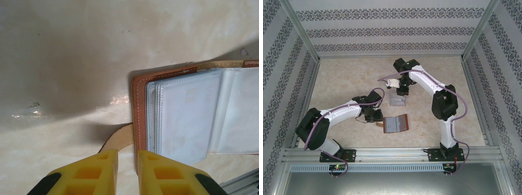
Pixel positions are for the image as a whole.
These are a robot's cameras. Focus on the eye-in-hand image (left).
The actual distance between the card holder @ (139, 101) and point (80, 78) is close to 4.7 cm.
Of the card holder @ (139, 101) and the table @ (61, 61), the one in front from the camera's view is the table.
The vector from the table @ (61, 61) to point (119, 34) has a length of 4.0 cm.
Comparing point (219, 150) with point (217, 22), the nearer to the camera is point (217, 22).
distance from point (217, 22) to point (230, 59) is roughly 3.9 cm
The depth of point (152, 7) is 10.2 cm.
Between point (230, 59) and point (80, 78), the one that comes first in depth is point (80, 78).
